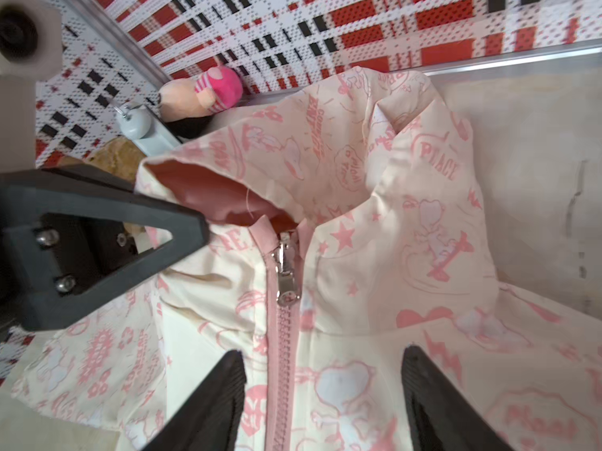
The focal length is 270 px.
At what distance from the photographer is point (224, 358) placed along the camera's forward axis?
0.293ft

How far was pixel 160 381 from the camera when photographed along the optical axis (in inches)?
12.11

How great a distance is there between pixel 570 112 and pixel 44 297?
0.382 metres

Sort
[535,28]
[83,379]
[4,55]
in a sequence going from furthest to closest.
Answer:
[83,379]
[535,28]
[4,55]

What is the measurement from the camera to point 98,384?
39.1 centimetres

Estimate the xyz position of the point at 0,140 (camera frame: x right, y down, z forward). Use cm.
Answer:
(-13.8, -3.7, 13.3)

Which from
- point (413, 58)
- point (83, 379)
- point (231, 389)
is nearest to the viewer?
point (231, 389)

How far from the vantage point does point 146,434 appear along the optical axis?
27.1 cm

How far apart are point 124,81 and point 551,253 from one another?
81.9 centimetres

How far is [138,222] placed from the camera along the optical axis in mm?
126

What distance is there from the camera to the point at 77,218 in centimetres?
13.3

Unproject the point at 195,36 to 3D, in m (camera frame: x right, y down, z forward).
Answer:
(-0.206, -0.348, 0.534)

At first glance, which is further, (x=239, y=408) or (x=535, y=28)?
(x=535, y=28)

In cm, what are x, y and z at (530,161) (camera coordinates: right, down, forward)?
(20.0, -5.2, 21.8)

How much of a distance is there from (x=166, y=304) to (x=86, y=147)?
652 millimetres

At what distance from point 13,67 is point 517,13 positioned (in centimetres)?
42.8

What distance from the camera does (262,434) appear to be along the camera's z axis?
0.442 ft

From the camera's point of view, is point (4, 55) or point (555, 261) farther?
point (555, 261)

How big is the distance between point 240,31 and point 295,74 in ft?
0.376

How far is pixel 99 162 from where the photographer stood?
499 millimetres

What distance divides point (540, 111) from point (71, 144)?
2.623ft

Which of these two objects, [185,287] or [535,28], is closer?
[185,287]

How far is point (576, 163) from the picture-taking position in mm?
198
